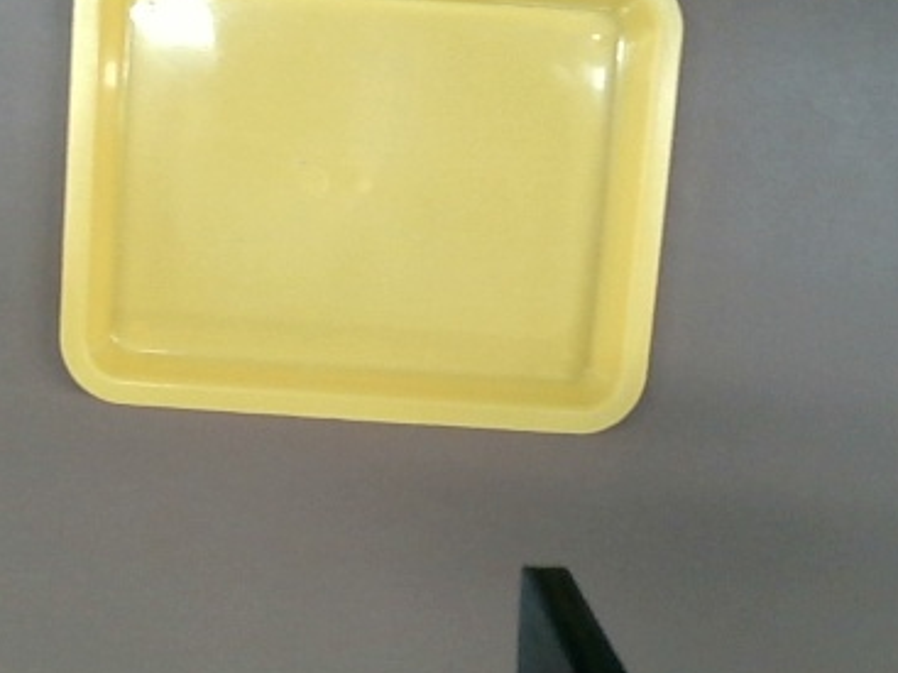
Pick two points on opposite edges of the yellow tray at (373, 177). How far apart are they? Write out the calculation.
Actual size: about 34.1 cm
Opposite edges: (67, 161), (667, 203)
Size in the image = sqrt((667 - 67)^2 + (203 - 161)^2) = 601 px
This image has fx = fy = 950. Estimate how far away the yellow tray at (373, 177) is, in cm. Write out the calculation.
Depth = focal length * actual size / size in the image = 950 * 34.1 / 601 = 53.9 cm
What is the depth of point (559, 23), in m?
0.545
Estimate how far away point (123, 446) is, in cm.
57.1
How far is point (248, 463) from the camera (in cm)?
57.2
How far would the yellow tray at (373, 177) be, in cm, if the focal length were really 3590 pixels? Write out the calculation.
Depth = focal length * actual size / size in the image = 3590 * 34.1 / 601 = 203.7 cm
